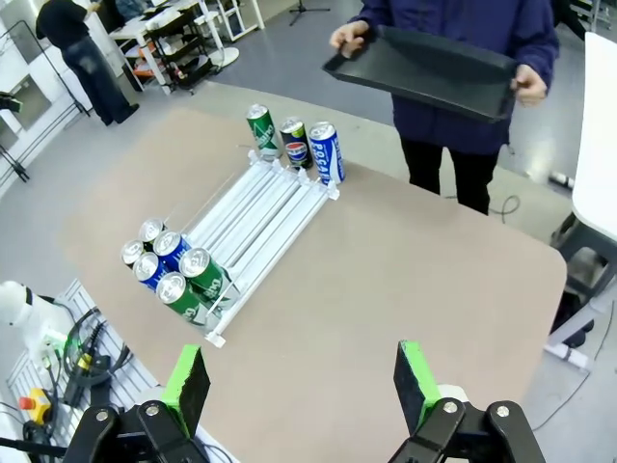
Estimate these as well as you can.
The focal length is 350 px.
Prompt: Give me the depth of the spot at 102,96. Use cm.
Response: 250.4

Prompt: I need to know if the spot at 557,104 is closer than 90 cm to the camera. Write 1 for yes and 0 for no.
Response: 0

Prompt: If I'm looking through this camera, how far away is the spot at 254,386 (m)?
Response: 0.531

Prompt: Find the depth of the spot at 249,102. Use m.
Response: 2.483

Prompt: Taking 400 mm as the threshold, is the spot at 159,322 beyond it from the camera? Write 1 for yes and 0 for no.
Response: 1

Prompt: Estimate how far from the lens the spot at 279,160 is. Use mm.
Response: 795

